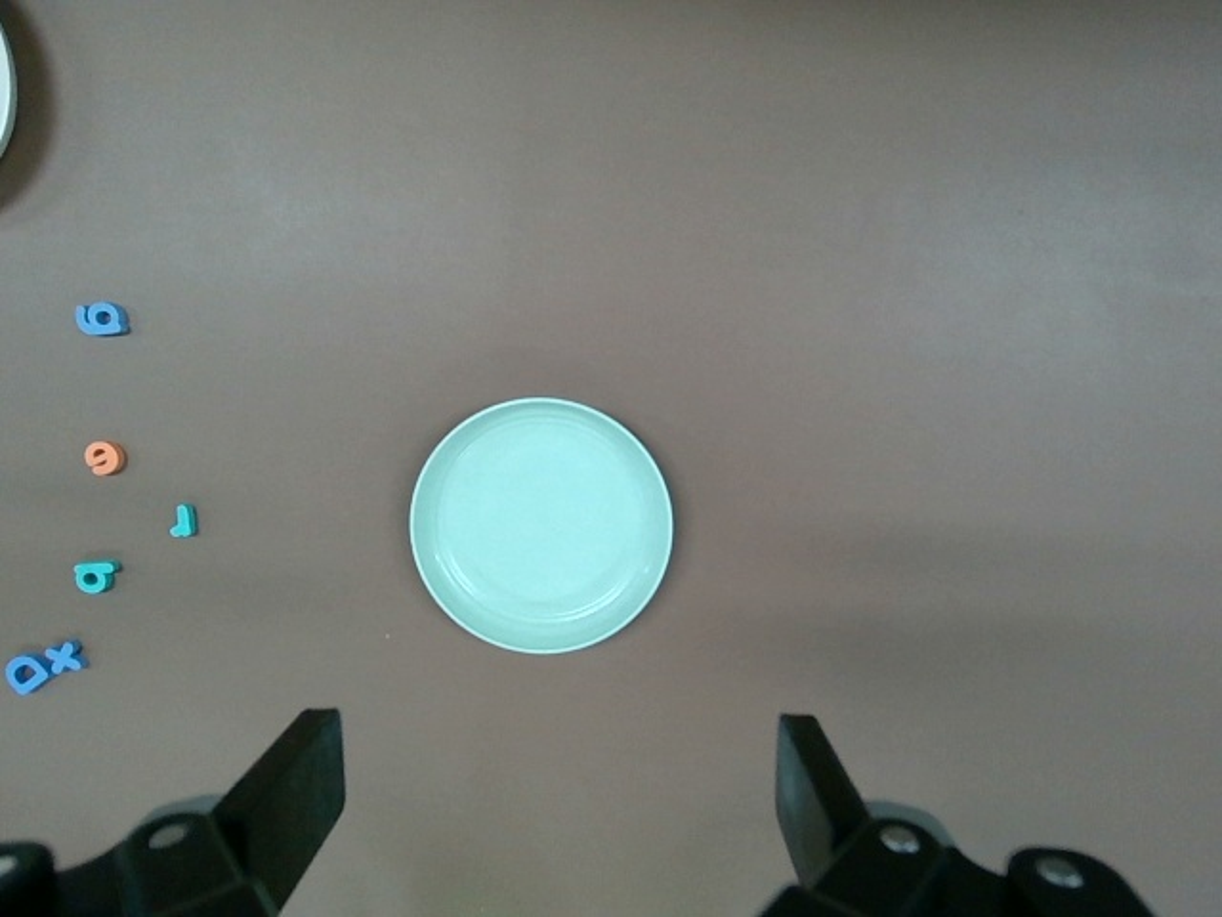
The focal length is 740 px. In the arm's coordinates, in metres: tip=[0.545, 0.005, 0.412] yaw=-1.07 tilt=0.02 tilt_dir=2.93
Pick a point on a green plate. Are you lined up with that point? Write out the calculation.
Green plate: at (541, 524)
Where the gripper would land: (605, 467)
Offset right in the picture: about -0.050 m
Offset up in the picture: about -0.044 m
Picture right, in the arm's axes = (cos(yaw), sin(yaw)) = (cos(-1.07), sin(-1.07)) = (0.480, -0.877)
Picture up, in the arm's axes = (-sin(yaw), cos(yaw)) = (0.877, 0.480)
Move = offset right * picture right + offset up * picture up = -0.050 * (0.480, -0.877) + (-0.044) * (0.877, 0.480) = (-0.063, 0.023) m
Goal = tip + move = (0.545, 0.005) + (-0.063, 0.023) = (0.482, 0.028) m
Distance to move = sqrt((-0.063)^2 + 0.023^2) = 0.067 m
Lined up (within 0.02 m)? 0.067 >= 0.02, so no
